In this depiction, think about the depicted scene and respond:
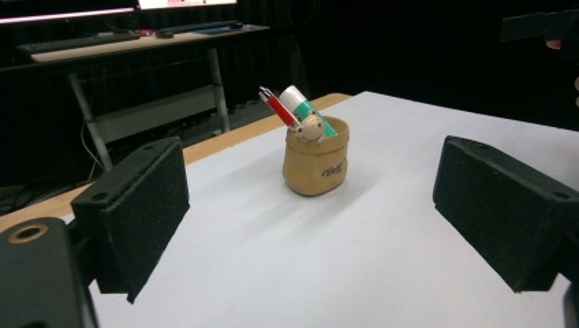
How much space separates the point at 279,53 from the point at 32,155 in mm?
1972

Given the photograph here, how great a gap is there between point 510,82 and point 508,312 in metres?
0.818

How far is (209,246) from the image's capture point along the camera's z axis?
0.305 meters

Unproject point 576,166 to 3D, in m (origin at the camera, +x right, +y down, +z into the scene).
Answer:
(0.384, 0.002, 0.394)

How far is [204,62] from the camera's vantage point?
7.206ft

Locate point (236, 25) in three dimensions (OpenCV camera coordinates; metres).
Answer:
(-0.269, -0.715, 1.520)

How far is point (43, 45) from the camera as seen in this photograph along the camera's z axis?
1149 millimetres

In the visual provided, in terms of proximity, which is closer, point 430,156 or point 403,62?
point 430,156

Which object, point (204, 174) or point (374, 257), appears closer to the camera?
point (374, 257)

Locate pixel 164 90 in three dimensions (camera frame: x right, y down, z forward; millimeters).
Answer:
(-871, -514, 2067)

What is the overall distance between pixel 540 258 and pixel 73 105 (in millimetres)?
2014

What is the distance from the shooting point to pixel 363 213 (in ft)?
1.107

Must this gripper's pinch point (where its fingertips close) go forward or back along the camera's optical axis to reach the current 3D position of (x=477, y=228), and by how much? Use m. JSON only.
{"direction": "back", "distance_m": 0.021}

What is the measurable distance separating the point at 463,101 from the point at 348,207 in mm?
823

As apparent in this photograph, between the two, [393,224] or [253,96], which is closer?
[393,224]

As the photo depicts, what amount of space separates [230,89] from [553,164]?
2.335m

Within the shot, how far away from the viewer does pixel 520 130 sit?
0.496 metres

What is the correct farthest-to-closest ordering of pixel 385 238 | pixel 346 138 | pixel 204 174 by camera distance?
pixel 204 174 → pixel 346 138 → pixel 385 238

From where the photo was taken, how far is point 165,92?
2.080m

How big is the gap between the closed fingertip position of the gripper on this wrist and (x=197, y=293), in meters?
0.206

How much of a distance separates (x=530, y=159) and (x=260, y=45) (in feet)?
7.979

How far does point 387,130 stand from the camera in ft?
1.746

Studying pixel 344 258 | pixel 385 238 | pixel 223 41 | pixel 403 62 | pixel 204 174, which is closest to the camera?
pixel 344 258

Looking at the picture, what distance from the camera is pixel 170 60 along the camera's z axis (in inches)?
79.57

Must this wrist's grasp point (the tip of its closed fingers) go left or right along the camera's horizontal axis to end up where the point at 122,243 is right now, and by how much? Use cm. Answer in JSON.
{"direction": "left", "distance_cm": 3.9}

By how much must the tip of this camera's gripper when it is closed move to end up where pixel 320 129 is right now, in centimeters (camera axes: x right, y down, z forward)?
(2.9, -3.3, 21.3)

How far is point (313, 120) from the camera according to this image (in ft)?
1.056
